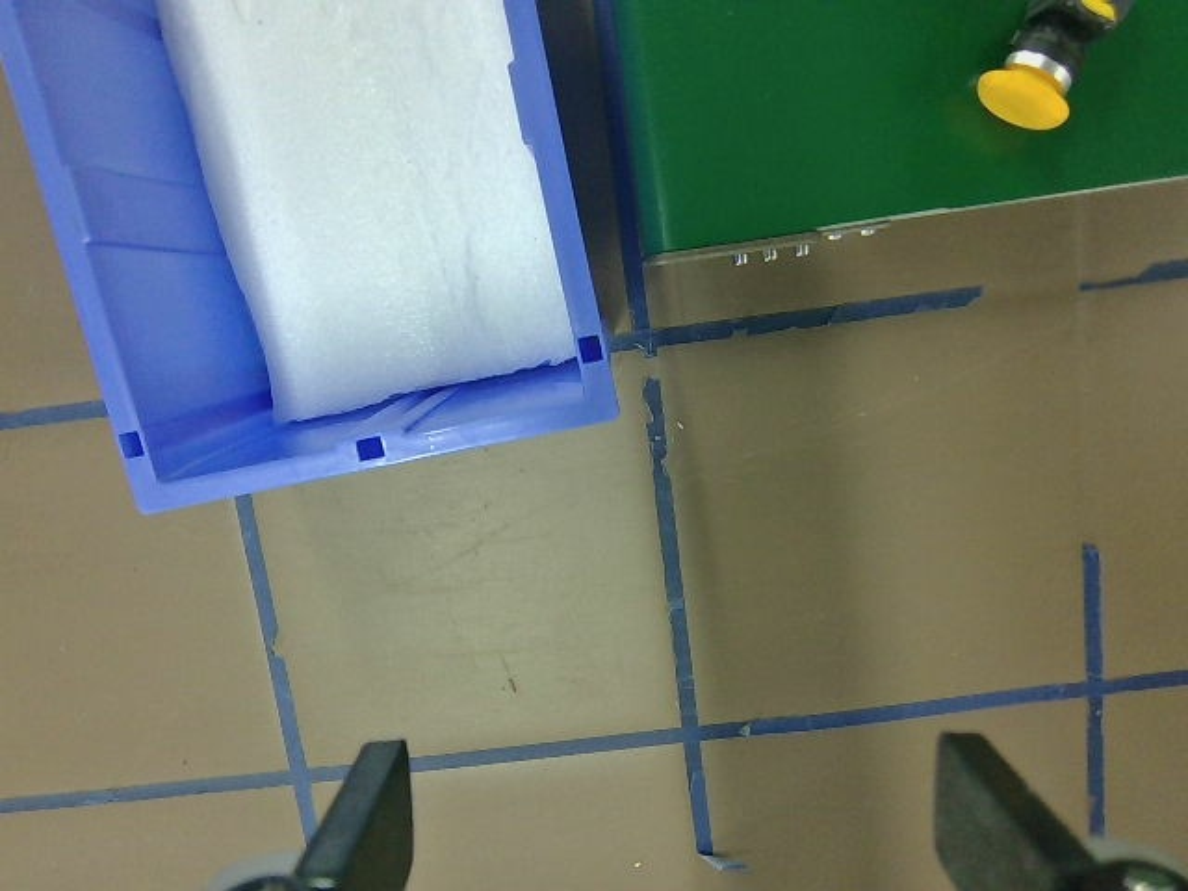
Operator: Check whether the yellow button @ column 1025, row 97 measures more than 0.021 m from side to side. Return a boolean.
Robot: true
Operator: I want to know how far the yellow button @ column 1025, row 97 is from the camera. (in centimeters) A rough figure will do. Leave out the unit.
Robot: 36
